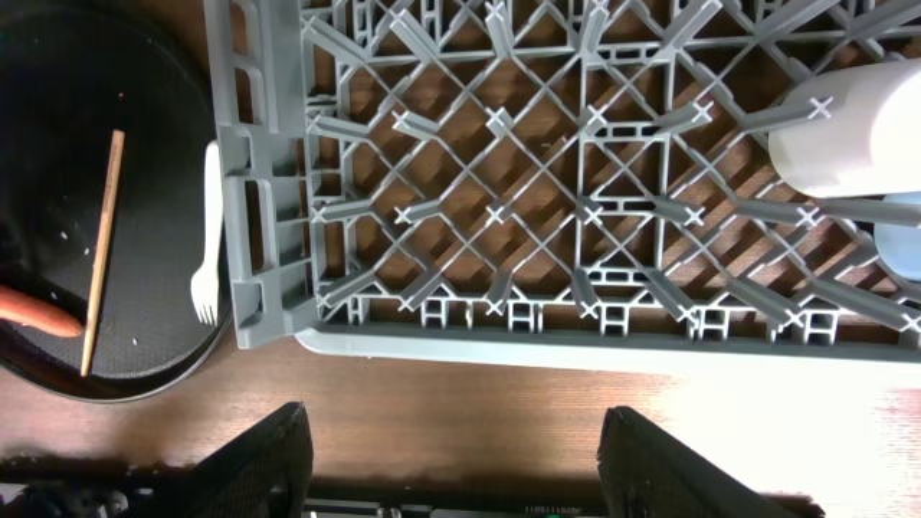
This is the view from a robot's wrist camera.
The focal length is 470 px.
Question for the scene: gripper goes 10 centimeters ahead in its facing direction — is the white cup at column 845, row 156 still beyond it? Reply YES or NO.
YES.
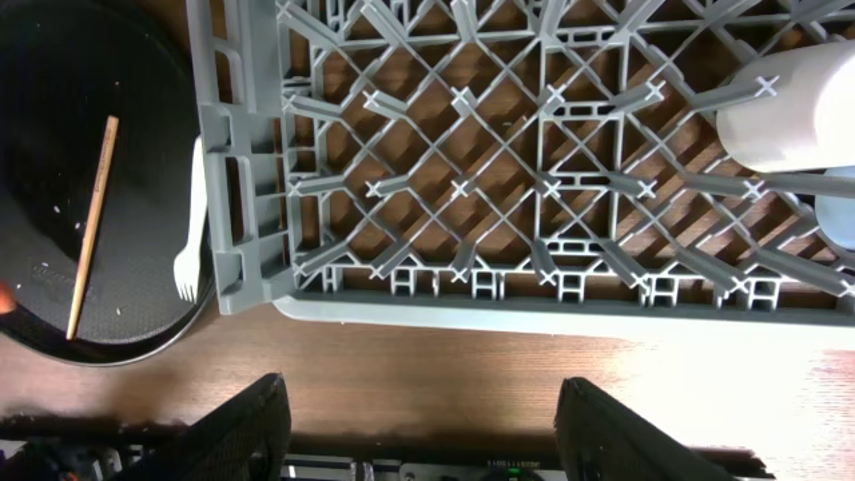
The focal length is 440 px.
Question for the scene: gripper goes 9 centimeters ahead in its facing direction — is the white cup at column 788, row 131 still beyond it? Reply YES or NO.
YES.
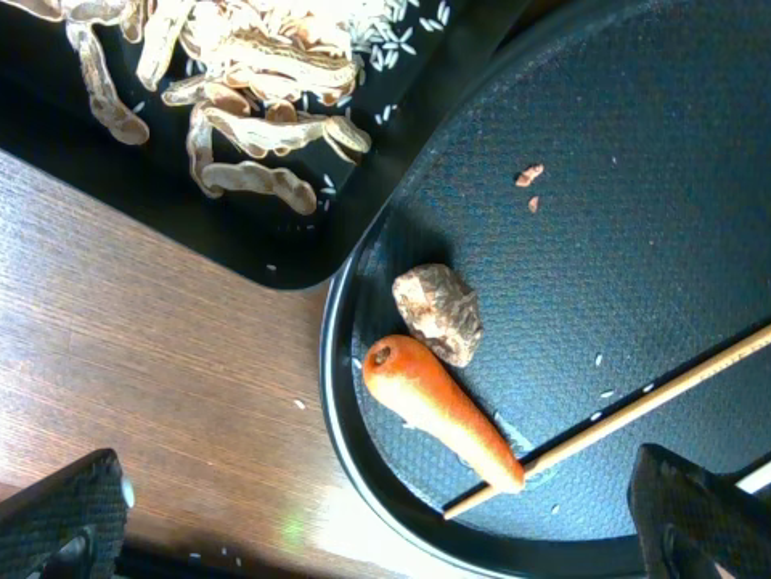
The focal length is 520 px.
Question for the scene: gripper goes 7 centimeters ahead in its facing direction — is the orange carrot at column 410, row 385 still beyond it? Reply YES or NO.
YES.
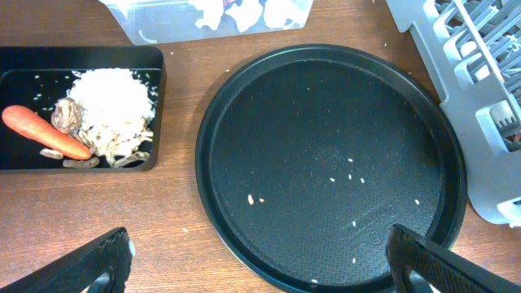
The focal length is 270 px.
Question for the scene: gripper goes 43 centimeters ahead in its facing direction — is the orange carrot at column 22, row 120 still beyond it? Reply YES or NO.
NO.
